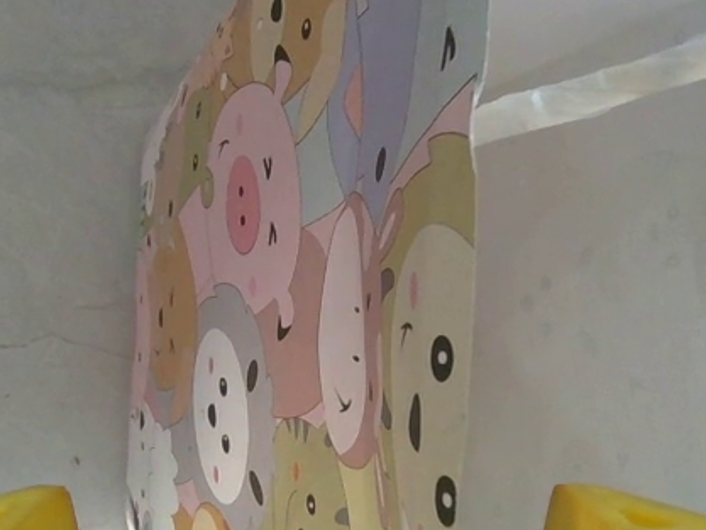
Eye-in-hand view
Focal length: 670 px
Please determine how far apart the spot at column 104, row 12 and the spot at column 346, row 88 are.
[A] 14 in
[B] 5 in
[C] 9 in
[D] 7 in
[C]
Please determine how far apart the spot at column 122, row 508 and the spot at column 58, row 512 are.
[A] 3 in
[B] 10 in
[C] 6 in
[B]
Please determine how far apart the spot at column 312, row 58 and the spot at column 234, row 309 are.
[A] 2 in
[B] 5 in
[C] 3 in
[D] 7 in
[C]
How far off is the spot at column 312, row 58 from whoever took this picture, in inches?
6 in
